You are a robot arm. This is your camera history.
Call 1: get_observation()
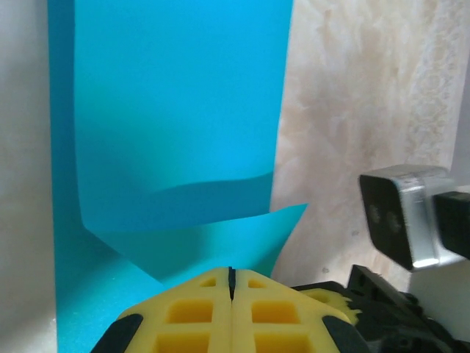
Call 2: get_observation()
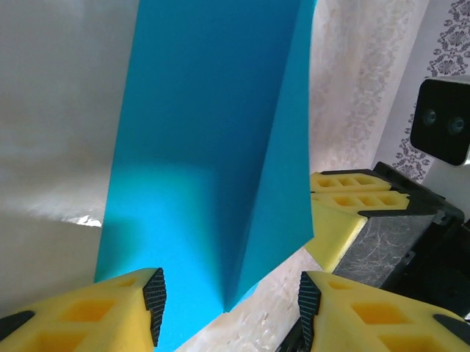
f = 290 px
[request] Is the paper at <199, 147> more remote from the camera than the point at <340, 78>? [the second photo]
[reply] no
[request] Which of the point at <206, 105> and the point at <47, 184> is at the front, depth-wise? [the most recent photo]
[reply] point at <47, 184>
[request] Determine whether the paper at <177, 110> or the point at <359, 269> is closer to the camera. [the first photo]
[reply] paper at <177, 110>
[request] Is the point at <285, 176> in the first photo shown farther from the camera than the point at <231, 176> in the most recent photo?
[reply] yes
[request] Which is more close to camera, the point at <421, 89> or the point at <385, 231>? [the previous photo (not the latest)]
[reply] point at <385, 231>
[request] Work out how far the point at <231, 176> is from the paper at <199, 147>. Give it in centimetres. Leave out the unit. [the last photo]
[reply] 3.2
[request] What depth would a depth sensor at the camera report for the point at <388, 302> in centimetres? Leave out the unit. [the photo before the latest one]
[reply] 13.9
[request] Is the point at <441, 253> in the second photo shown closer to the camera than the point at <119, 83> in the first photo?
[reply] no
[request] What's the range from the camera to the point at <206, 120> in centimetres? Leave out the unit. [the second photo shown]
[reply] 11.1
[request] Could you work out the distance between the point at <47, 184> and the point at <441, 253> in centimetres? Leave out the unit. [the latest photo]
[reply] 17.9
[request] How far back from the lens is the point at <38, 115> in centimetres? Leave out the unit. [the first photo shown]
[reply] 7.8
